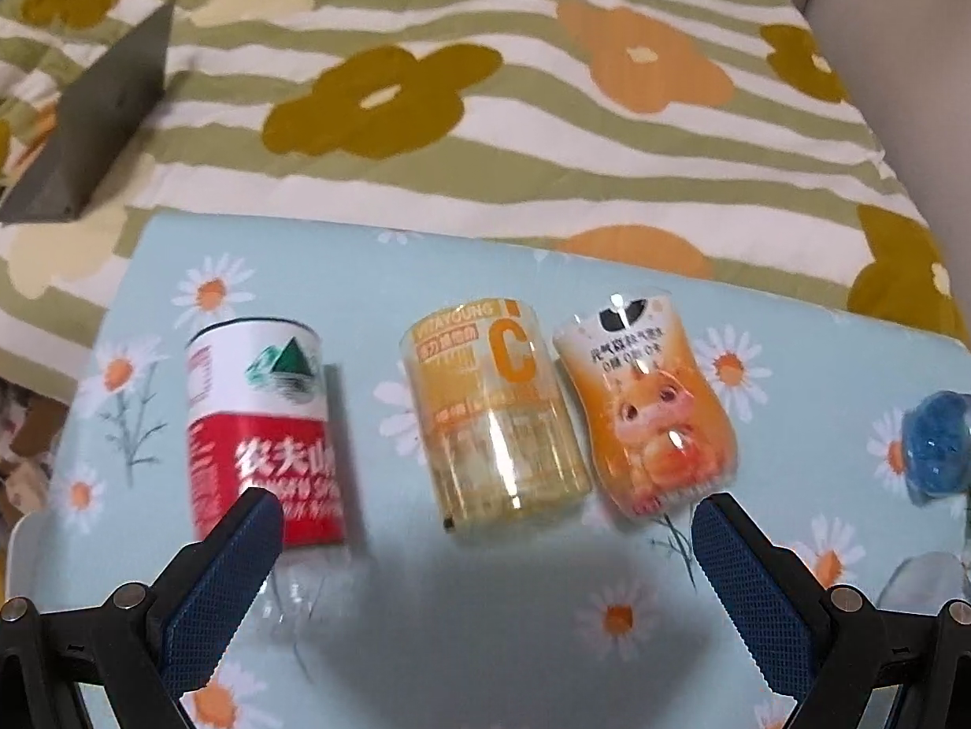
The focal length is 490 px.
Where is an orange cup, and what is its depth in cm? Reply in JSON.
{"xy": [646, 413], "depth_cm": 17.4}
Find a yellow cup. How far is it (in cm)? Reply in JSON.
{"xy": [494, 424], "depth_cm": 16.6}
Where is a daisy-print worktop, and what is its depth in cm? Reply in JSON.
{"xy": [494, 660], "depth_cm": 18.4}
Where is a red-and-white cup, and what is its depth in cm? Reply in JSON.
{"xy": [261, 428], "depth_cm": 15.8}
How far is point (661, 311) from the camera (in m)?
0.187
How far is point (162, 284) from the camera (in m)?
0.238
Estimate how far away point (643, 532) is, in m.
0.209
